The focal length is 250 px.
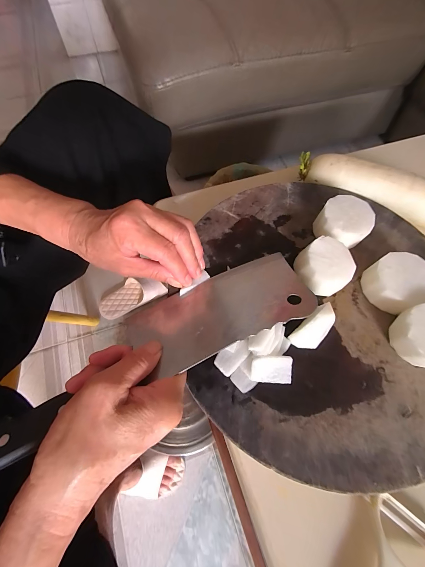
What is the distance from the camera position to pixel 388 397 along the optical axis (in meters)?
0.231

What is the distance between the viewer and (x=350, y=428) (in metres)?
0.218

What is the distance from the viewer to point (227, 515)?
0.590 metres

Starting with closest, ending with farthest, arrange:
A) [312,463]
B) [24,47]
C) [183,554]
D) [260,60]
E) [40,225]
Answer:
[312,463] < [40,225] < [183,554] < [260,60] < [24,47]

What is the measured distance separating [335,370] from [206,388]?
11.8 cm

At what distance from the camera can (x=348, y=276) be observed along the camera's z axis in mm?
248

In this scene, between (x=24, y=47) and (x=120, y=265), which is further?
(x=24, y=47)

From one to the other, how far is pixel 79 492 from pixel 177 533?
605mm

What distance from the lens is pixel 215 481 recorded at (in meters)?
0.614

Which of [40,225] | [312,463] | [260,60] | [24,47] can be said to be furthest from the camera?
[24,47]

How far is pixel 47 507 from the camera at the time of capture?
0.131 metres

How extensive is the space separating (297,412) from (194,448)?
437 mm

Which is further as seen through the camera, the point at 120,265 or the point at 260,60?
the point at 260,60

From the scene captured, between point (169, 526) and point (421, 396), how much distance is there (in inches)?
24.21

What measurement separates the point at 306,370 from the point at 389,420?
0.073 metres

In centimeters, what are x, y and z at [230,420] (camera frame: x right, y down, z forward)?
(1.4, 11.2, 21.2)

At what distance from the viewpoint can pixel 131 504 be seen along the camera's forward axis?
0.576 meters

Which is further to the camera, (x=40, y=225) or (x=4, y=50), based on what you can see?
(x=4, y=50)

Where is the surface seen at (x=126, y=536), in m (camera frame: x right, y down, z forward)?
(-0.193, 0.560, 0.568)

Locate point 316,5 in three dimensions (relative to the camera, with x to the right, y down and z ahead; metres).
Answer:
(0.299, -0.806, 0.730)

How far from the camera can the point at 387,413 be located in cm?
22.5

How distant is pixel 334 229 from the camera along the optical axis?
266 millimetres

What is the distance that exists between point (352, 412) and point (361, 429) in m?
0.013
